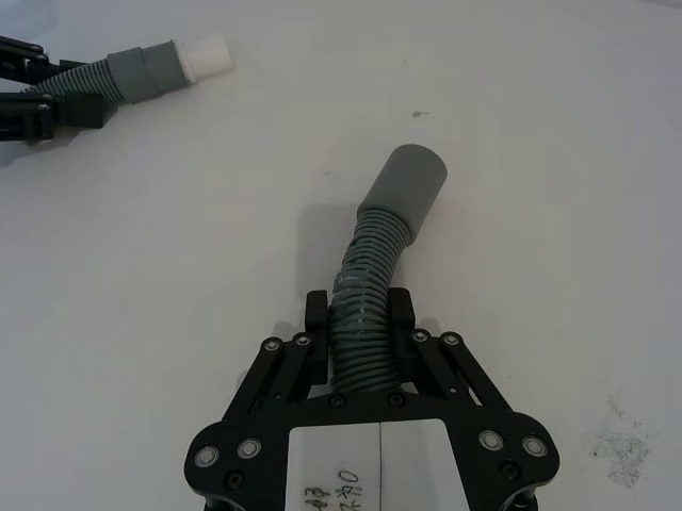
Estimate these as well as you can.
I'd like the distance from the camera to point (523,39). 24.8 centimeters
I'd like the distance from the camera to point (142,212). 20.7 centimeters
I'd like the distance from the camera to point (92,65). 21.7 centimeters
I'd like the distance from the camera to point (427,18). 26.2 centimeters
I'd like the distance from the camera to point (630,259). 18.0 centimeters
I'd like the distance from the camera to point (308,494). 9.5 centimeters
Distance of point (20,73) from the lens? 21.9 centimeters
